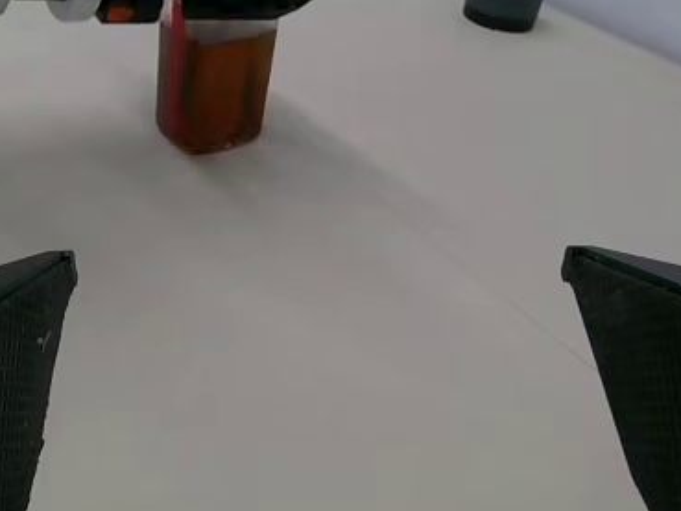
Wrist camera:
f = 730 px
(1) Along the viewing direction, how far away is the surface at (489, 273)?
Solution: 36 cm
(2) Which of the two, the surface at (161, 270) or the reddish-brown drink near (213, 95), is further from the camera?
Solution: the reddish-brown drink near (213, 95)
(3) Report the point-to-point distance between the surface at (340, 329) and the bottle near (216, 41).
Solution: 16 cm
(4) Which lies at a shorter distance from the camera: the surface at (408, 432) or the surface at (179, 213)?
Solution: the surface at (408, 432)
(5) the depth at the bottle near (216, 41)?
Solution: 36 cm
(6) From where this photo was taken, how far away is the surface at (340, 329)?
Solution: 31 cm
